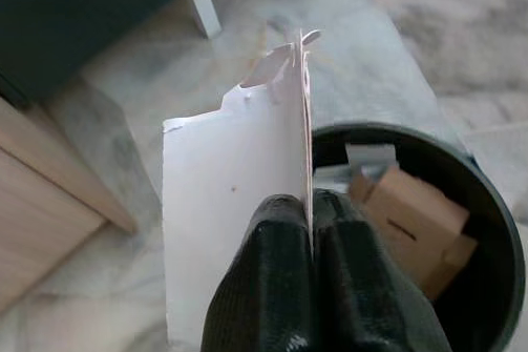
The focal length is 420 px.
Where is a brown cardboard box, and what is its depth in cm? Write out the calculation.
Location: (419, 223)
Endpoints: (380, 180), (461, 268)
Apparent size = √((461 - 380)² + (268 - 180)²) = 120 px
True size ≈ 13.4 cm
Distance from the camera = focal length · true size / apparent size = 420 · 13.4 / 120 = 46.9 cm
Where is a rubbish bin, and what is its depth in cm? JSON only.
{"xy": [499, 276], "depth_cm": 41.2}
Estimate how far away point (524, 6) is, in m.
0.880
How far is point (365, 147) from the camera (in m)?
0.510
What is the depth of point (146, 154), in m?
0.843
